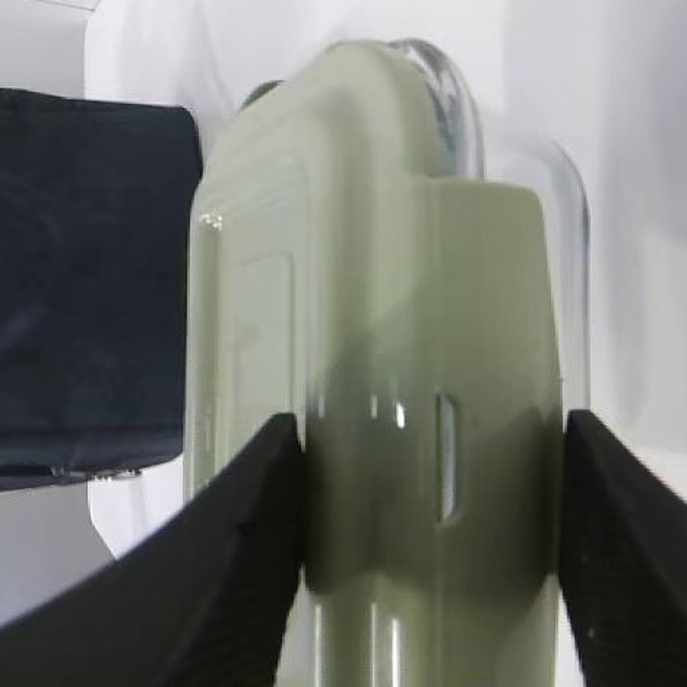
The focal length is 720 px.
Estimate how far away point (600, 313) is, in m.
0.21
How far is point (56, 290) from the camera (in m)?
0.40
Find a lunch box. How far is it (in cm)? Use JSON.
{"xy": [373, 276], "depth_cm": 10.6}
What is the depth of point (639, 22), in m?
0.19
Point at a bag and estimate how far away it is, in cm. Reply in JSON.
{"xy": [67, 276], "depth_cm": 40.7}
